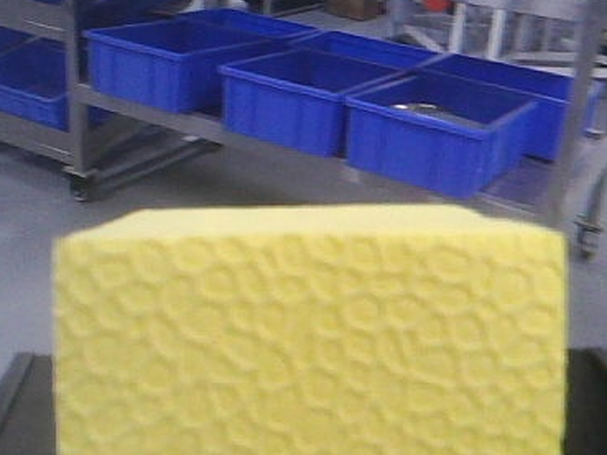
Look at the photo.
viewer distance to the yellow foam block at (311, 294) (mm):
82
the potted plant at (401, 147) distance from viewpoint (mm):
Not in frame
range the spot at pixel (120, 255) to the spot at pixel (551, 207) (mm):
1876
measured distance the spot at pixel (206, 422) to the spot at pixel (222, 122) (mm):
2142
